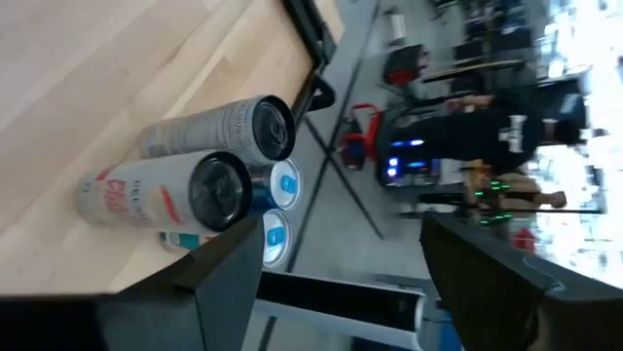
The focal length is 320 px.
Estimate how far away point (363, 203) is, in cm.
305.9
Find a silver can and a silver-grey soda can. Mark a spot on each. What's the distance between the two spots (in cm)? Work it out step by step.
Silver can: at (277, 232), depth ≈ 28.9 cm
Silver-grey soda can: at (245, 128), depth ≈ 24.6 cm
Gap in the image plane ≈ 9.0 cm
Depth gap = 28.9 - 24.6 = 4.3 cm
Distance = √(gap in the image plane² + depth gap²) = √(9.0² + 4.3²) = 10.0 cm
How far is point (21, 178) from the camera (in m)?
0.247
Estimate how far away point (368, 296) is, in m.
1.042
